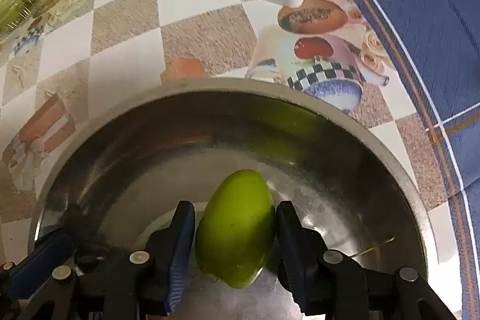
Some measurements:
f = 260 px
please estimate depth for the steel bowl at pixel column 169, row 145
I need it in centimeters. It's 15 centimeters away.
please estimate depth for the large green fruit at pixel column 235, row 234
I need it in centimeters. It's 11 centimeters away.
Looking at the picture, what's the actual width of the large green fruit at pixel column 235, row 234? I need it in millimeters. Roughly 34 millimeters.
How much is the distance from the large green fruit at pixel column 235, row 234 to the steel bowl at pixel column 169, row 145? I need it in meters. I'd say 0.07 meters.
